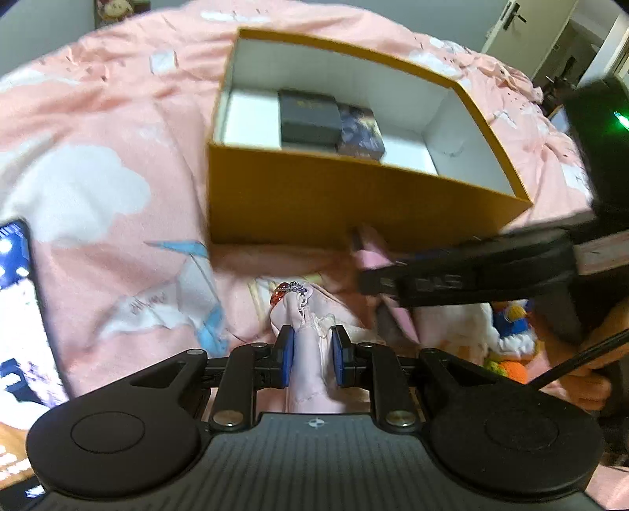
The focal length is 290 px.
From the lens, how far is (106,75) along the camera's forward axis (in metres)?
0.30

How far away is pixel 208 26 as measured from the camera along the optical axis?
1.294ft

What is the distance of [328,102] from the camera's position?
33.1 centimetres

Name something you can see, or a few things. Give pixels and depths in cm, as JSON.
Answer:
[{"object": "pale pink pouch", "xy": [310, 377], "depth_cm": 12.4}]

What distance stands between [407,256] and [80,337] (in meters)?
0.29

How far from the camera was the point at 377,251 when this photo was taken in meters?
0.23

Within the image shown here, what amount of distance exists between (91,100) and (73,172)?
153 mm

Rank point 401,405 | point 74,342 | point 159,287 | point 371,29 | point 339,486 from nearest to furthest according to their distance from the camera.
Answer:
point 339,486 < point 401,405 < point 74,342 < point 159,287 < point 371,29

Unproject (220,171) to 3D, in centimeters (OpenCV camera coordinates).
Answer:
(-5.9, -5.7, 16.9)

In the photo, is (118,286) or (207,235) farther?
(207,235)

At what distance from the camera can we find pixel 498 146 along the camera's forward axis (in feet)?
0.89

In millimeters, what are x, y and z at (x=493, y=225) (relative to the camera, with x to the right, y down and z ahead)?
(182, -39, 260)

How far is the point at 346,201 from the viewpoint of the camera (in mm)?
210

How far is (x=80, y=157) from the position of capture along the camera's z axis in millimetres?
144

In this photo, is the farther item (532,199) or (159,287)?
(532,199)

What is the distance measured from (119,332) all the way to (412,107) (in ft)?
1.39

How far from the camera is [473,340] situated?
19.2 centimetres

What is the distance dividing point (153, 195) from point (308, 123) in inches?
7.83
